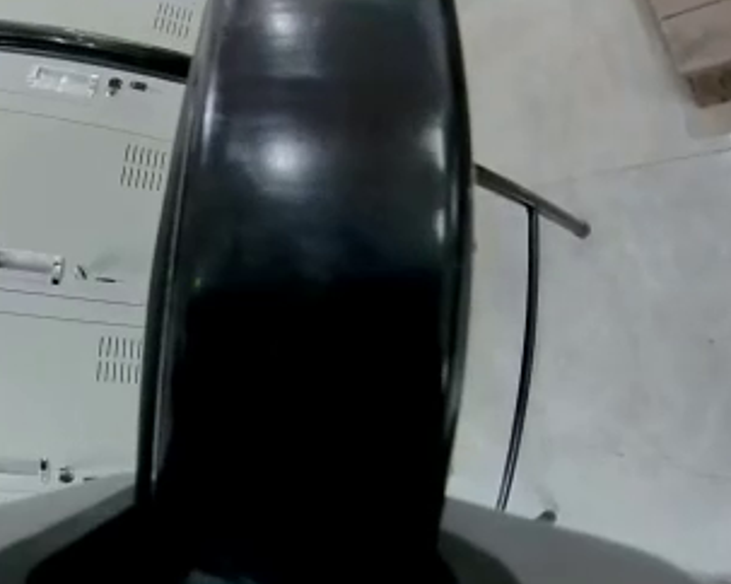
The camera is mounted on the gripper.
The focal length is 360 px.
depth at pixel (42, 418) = 34.1 cm
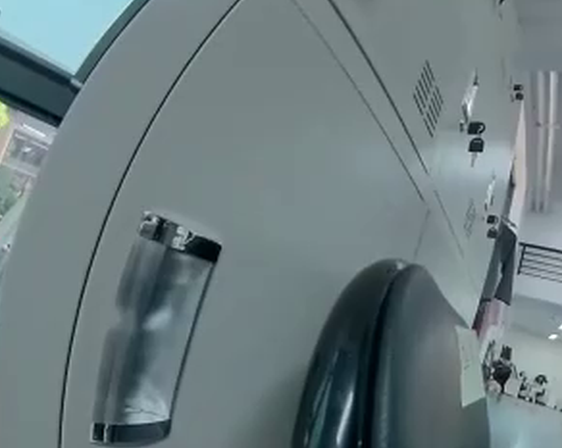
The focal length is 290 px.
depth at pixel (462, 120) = 39.0 cm
